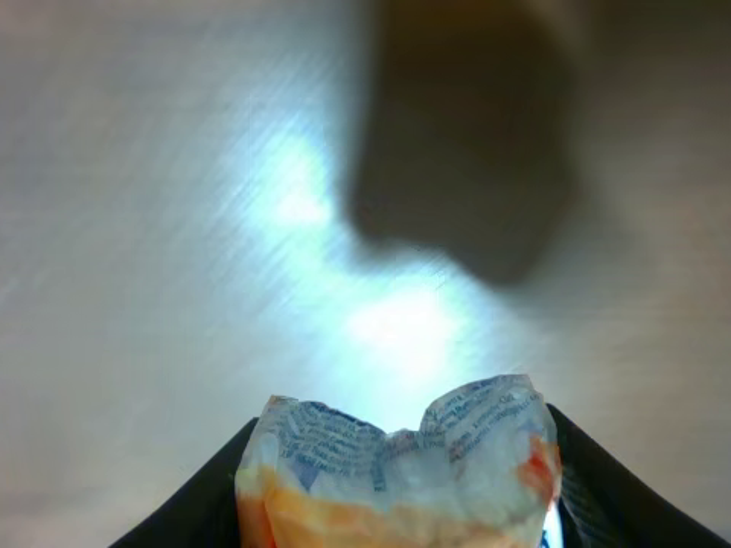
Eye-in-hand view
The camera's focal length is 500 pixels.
Operator: Is the packet at (396, 455) more than 200 millimetres from where the picture was taken?
A) Yes
B) No
Robot: B
Operator: Is point (564, 233) more than 50 millimetres from where the picture was taken?
A) Yes
B) No
Robot: A
Operator: Is point (634, 81) more than 160 millimetres from where the picture was taken?
A) Yes
B) No
Robot: B
